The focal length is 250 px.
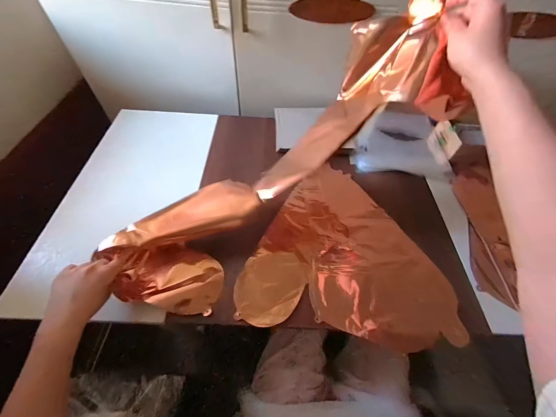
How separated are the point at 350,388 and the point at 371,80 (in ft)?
1.933

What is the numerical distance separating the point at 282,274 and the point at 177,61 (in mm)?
770

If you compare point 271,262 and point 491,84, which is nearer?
point 491,84

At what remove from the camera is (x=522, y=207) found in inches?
10.01

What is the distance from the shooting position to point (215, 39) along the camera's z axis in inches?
30.25

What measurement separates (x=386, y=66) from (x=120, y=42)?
2.544 ft

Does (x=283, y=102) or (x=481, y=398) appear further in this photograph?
(x=283, y=102)

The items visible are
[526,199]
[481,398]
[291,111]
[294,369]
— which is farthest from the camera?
[291,111]

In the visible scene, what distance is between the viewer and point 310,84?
0.667m

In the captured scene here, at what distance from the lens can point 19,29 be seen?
0.734 meters

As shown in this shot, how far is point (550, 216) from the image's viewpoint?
0.234 m

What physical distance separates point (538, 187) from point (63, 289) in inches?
23.30

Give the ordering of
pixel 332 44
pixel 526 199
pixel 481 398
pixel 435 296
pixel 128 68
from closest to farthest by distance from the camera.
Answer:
1. pixel 526 199
2. pixel 481 398
3. pixel 435 296
4. pixel 332 44
5. pixel 128 68

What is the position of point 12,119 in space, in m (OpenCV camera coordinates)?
(-0.824, -0.276, 0.768)

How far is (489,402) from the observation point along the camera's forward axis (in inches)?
14.60

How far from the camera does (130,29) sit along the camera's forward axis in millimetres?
720

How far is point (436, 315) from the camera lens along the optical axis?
1.467 feet

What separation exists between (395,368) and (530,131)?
0.448m

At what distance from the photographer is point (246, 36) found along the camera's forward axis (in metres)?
0.620

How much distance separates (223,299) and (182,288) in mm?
77

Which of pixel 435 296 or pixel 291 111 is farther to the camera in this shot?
pixel 291 111

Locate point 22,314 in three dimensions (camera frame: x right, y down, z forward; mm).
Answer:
(-430, 178, 416)

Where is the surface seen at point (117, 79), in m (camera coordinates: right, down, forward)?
(-0.514, -0.414, 0.790)
